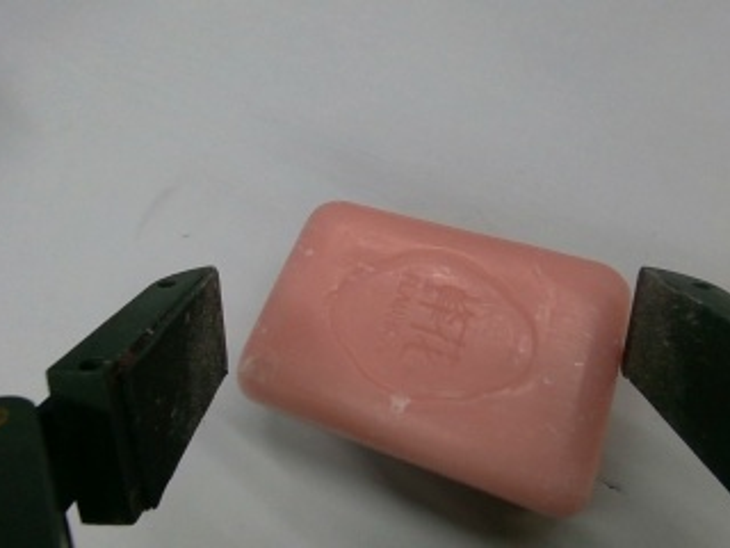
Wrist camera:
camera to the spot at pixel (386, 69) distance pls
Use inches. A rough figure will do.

7in

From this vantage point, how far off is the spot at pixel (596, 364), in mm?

101mm

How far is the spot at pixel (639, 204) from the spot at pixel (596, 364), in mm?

65mm

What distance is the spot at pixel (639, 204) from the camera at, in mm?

141mm

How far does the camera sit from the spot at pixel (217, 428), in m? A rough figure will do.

0.13m

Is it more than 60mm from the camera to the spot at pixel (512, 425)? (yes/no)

Yes

